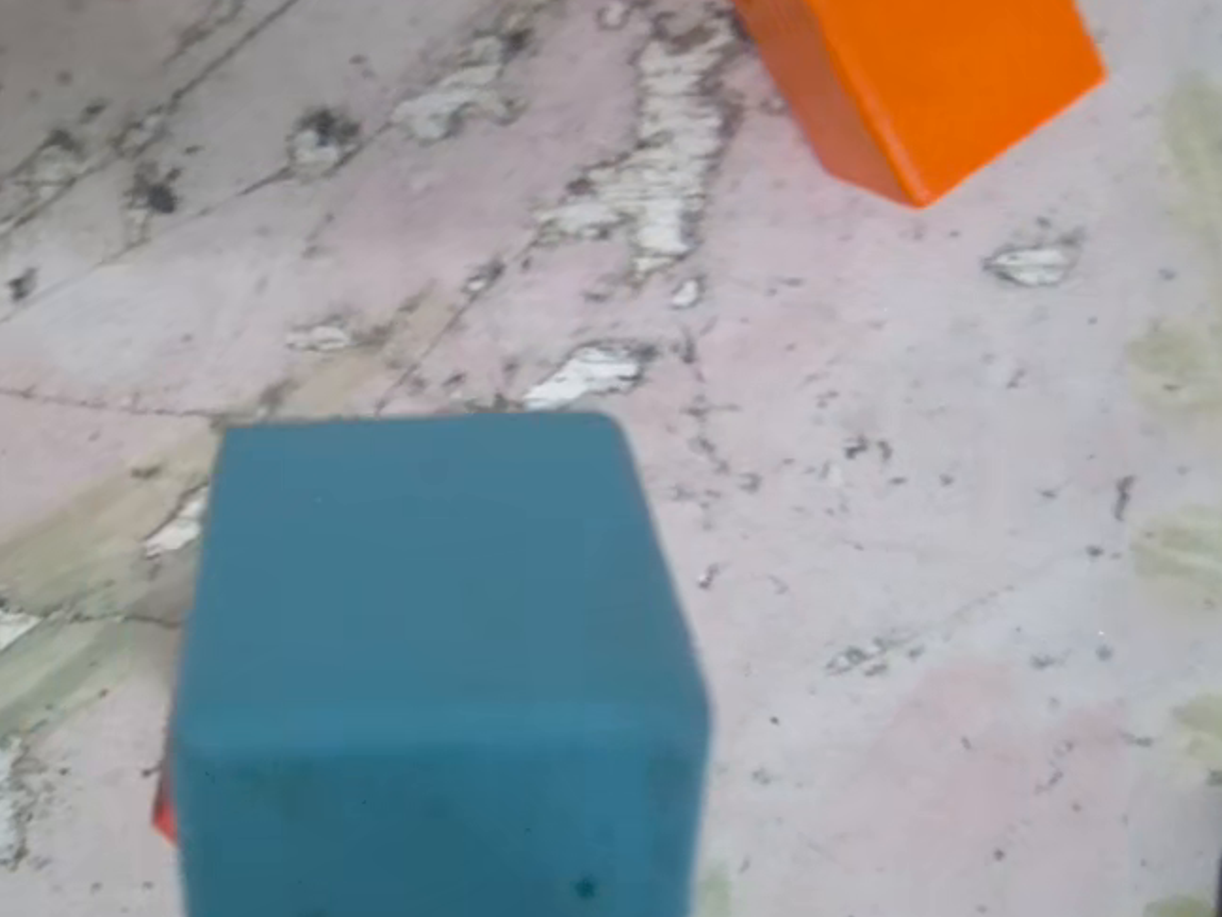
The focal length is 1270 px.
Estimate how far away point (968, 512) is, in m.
0.21
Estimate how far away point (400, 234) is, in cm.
18.6
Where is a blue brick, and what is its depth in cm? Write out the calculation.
Pixel: (432, 680)
Opposite edges: (187, 905), (688, 877)
Size in pixels = √((688 - 187)² + (905 - 877)²) = 502 px
Physical size ≈ 2.8 cm
Distance = focal length × physical size / size in pixels = 1270 × 2.8 / 502 = 7.1 cm
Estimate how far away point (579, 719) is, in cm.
6.8
